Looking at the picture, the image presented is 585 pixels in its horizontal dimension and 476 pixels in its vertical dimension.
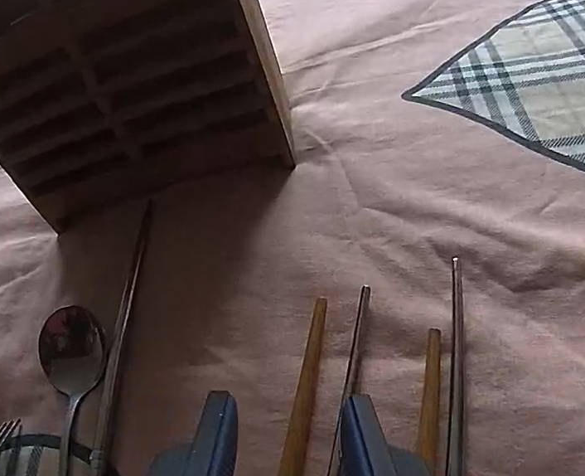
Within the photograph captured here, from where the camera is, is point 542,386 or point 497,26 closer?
point 542,386

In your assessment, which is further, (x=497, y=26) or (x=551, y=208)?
(x=497, y=26)

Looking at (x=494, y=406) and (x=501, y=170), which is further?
(x=501, y=170)

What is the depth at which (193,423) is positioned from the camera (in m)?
0.163

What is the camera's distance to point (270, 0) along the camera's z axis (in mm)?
414

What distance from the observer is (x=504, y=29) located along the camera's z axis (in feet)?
0.945

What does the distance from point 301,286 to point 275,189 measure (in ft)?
0.201

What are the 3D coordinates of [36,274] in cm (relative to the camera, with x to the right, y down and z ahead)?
(-13.5, 1.7, 24.6)

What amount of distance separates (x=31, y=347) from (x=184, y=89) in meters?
0.135

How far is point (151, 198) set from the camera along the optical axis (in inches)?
9.81

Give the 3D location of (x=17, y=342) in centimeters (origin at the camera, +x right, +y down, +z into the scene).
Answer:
(-13.1, 4.8, 21.4)

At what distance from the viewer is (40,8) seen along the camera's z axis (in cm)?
17.8

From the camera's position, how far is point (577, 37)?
25.8 cm

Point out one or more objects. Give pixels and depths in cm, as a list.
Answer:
- wooden chopstick [303,371]: 16.5 cm

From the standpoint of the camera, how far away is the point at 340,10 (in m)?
0.360

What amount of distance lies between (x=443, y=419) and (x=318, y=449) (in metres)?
0.039

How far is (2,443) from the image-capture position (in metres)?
0.178

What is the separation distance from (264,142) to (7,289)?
0.158 metres
